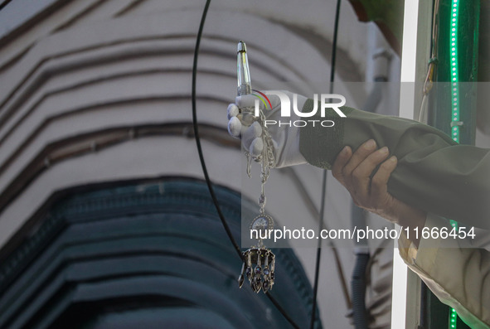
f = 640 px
For this image, determine the depth of the ornate metal pendant at (x=258, y=268).
From the lens, the ornate metal pendant at (x=258, y=268) is about 84.7 cm away.
I'm trying to tell which is farther from the camera, point (x=110, y=154) or the silver relic holder at (x=261, y=222).
Of point (x=110, y=154) and the silver relic holder at (x=261, y=222), the more distant from the viewpoint is point (x=110, y=154).
Measure the straight-line distance from the ornate metal pendant at (x=258, y=268) to point (x=488, y=171).
Taking depth into account, the ornate metal pendant at (x=258, y=268) and point (x=488, y=171) are 32.6 cm apart.
